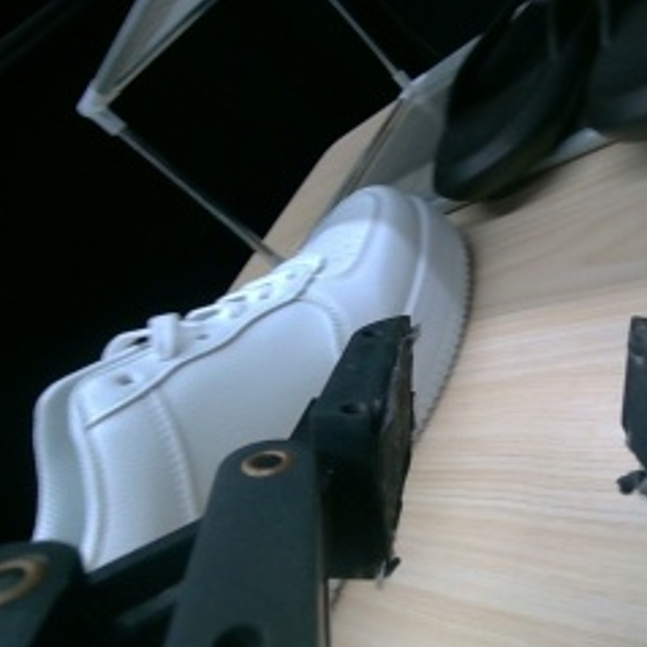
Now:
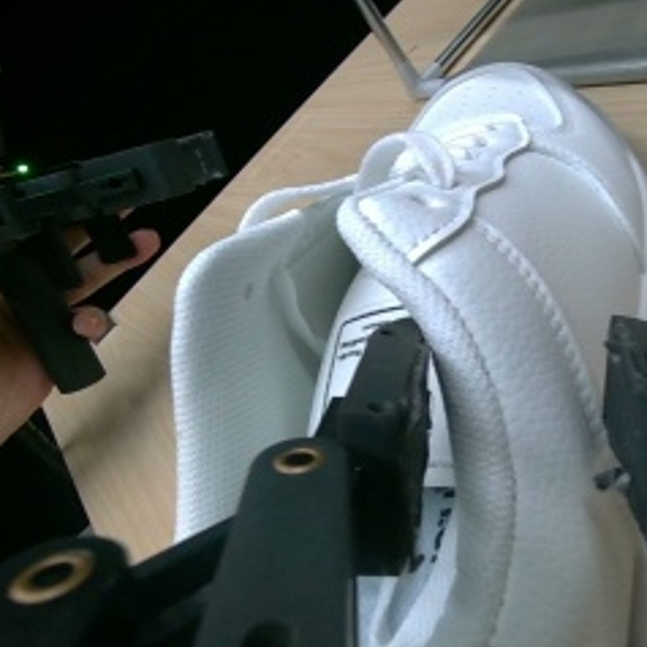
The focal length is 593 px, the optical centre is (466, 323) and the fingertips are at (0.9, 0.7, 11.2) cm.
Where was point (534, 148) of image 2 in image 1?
[301, 297]
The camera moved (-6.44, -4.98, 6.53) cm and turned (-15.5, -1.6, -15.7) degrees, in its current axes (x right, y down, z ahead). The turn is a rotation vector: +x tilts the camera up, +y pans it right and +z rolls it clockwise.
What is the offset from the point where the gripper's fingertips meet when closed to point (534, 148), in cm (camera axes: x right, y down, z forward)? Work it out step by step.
In image 1: (301, 297)
Lens distortion: small
Corrected for the turn = (301, 297) rotated by (15.5, 1.6, 15.7) degrees = (346, 88)
Disparity in x = 346 - 534 = -188 px
Pixels from centre = 346 - 466 = -120 px
Depth = (focal length * move right - pixels from centre * move ahead) / disparity = (593 * (-6.44) - (-120) * 6.53) / (-188) = (-3818.92 - (-783.6)) / (-188) = -3035.32 / (-188) = 16.1 cm
Right of the camera = (x - centre x) * depth / focal length = (534 - 466) * 16.1 / 593 = 1.8 cm
Down from the camera = (y - centre y) * depth / focal length = (148 - 323) * 16.1 / 593 = -4.8 cm
Offset = (right, down, depth) - fingertips = (1.8, -4.8, 16.1) - (0.9, 0.7, 11.2) = (0.9, -5.5, 4.9) cm
Between the fingers? no
